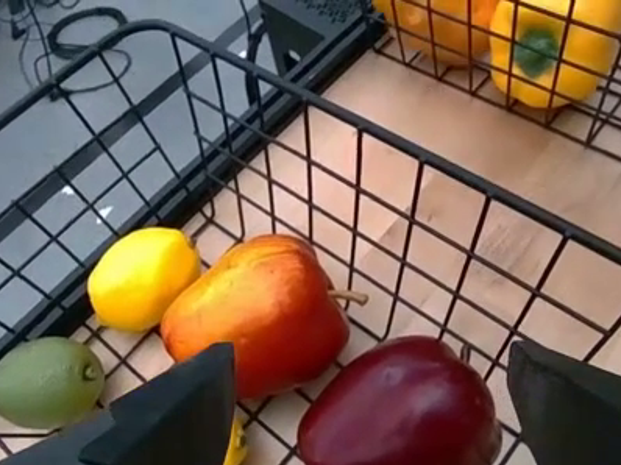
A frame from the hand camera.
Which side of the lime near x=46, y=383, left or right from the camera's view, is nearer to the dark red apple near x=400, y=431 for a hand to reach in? right
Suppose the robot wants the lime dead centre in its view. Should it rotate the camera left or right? left
